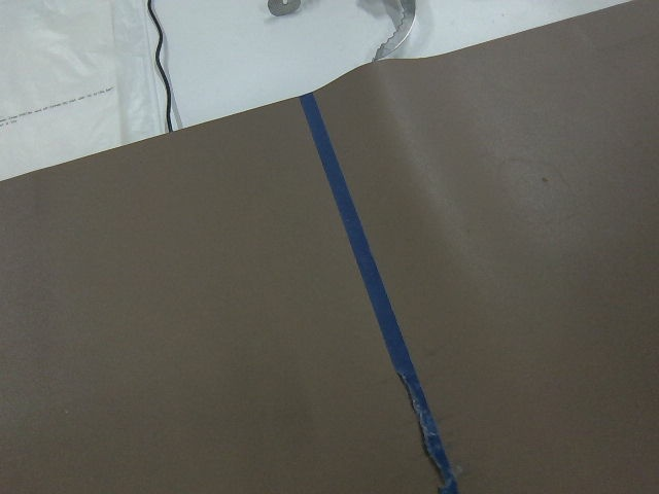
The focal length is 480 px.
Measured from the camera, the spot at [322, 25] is 50 cm away.
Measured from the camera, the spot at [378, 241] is 29 cm away.
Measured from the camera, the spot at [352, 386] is 26 cm away.
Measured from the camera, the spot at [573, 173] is 30 cm away.
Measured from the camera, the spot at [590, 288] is 27 cm away.
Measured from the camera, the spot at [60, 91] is 50 cm away.
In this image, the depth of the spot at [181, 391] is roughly 26 cm.
